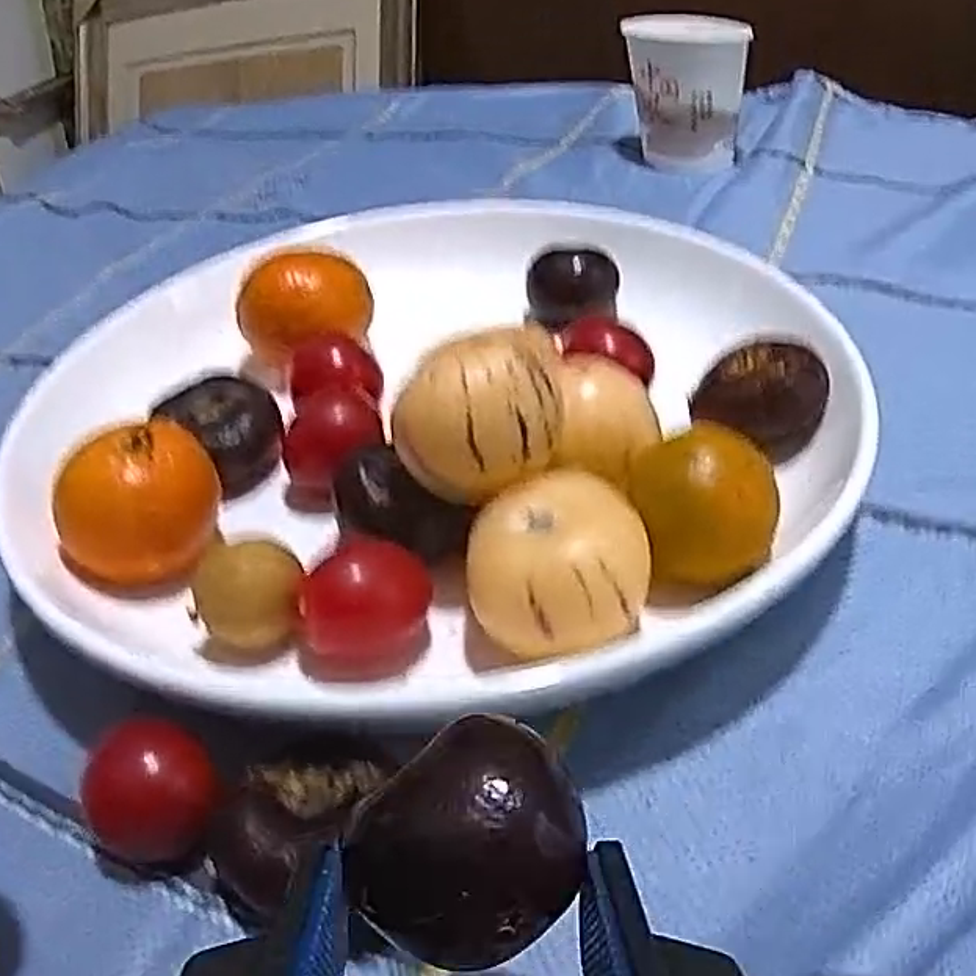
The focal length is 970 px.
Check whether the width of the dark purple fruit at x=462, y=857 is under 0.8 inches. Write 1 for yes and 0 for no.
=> 0
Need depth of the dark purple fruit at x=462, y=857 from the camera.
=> Approximately 4.5 inches
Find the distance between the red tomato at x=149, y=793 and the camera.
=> Approximately 7.3 inches
